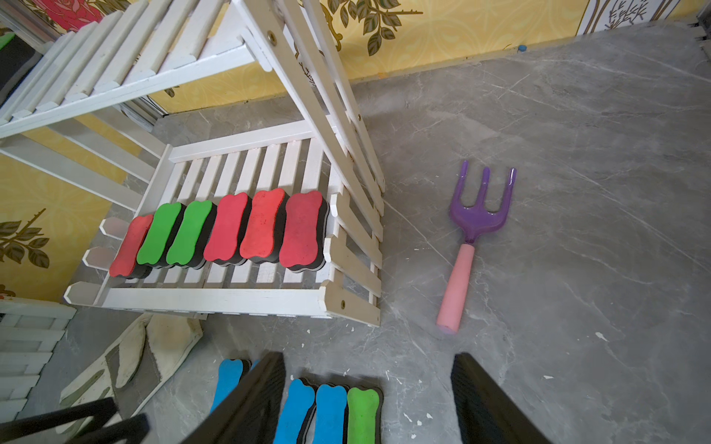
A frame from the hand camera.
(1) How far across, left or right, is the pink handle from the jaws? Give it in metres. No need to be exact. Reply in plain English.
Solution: 0.11 m right, approximately.
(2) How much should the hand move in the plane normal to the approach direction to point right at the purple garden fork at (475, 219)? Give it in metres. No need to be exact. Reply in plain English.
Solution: You'd move 0.15 m right and 0.06 m down.
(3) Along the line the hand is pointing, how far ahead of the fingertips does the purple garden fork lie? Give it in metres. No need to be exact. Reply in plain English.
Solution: 0.24 m or so.
